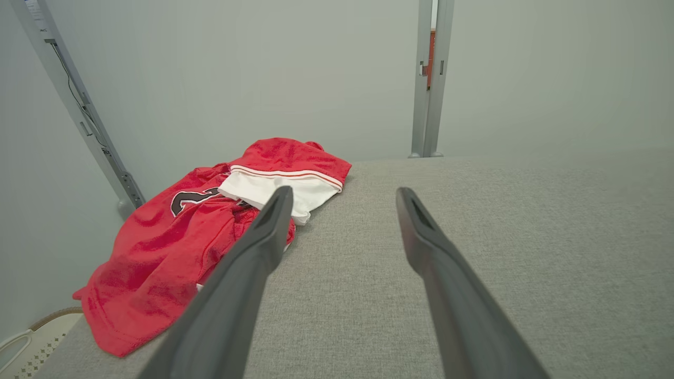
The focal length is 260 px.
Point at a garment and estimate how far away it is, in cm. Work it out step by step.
Location: (279, 162)
Endpoints: (241, 157), (334, 194)
Span in pixels = sqrt((334 - 241)**2 + (194 - 157)**2) = 100 px
Real span ~ 14.8 cm
Depth = focal length * real span / span in pixels = 260 * 14.8 / 100 = 38.5 cm
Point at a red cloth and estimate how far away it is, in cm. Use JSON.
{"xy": [129, 293], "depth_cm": 26.3}
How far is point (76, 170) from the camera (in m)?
0.557
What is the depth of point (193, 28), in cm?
63.9
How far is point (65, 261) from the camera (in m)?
0.527
